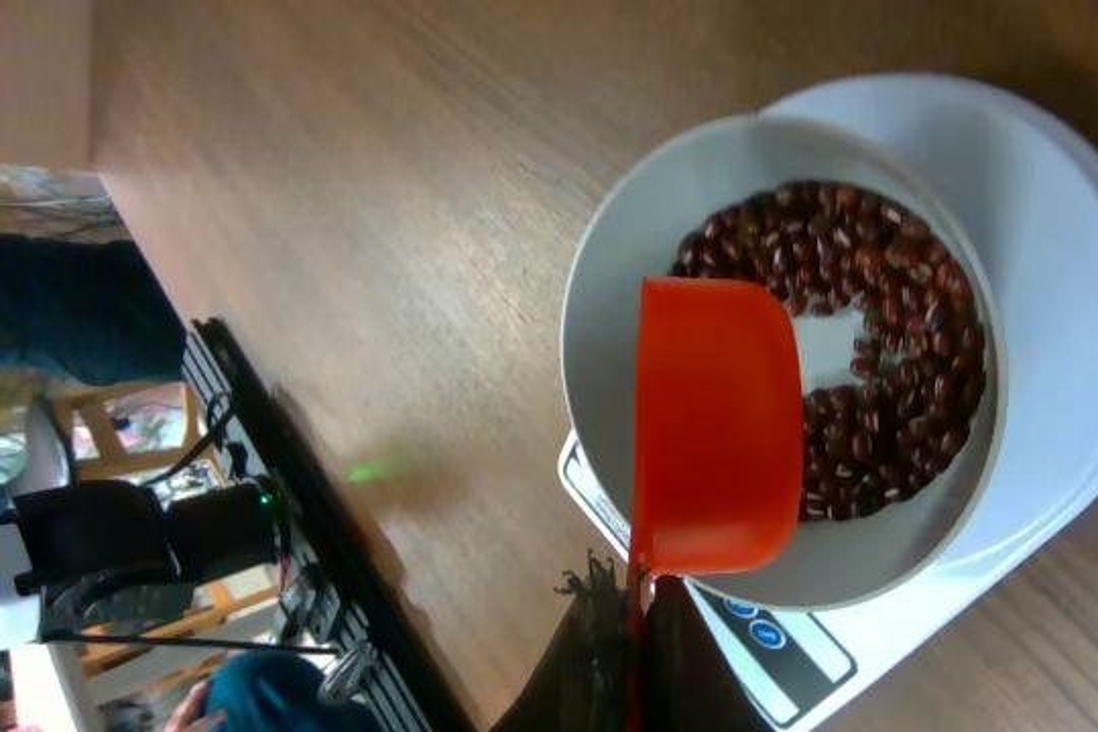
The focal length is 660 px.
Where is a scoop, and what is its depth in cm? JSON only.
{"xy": [720, 403], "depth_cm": 10.6}
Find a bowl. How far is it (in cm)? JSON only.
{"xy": [739, 155], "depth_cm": 17.0}
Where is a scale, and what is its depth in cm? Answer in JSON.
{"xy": [1038, 196], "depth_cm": 15.7}
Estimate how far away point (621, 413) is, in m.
0.200
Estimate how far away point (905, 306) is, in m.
0.170
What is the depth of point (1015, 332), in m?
0.163
